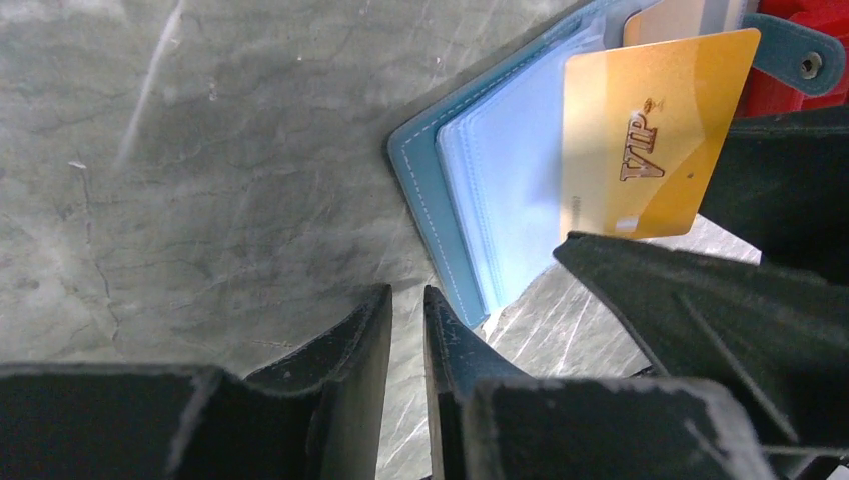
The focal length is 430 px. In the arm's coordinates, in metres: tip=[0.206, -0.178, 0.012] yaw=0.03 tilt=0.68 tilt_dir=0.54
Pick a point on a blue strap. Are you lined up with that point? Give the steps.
Blue strap: at (781, 44)
Going straight down, the gripper lands at: (397, 285)
Offset right in the picture ≈ 0.145 m
Offset up in the picture ≈ 0.073 m
Picture right, in the arm's axes = (cos(yaw), sin(yaw)) = (cos(0.03), sin(0.03)) = (1.000, 0.030)
Picture up, in the arm's axes = (-sin(yaw), cos(yaw)) = (-0.030, 1.000)
Move = offset right * picture right + offset up * picture up = 0.145 * (1.000, 0.030) + 0.073 * (-0.030, 1.000) = (0.143, 0.077) m
New position = tip + move = (0.206, -0.178) + (0.143, 0.077) = (0.349, -0.101) m
Distance to move = sqrt(0.143^2 + 0.077^2) = 0.162 m
Lined up (within 0.02 m)? 0.162 >= 0.02, so no
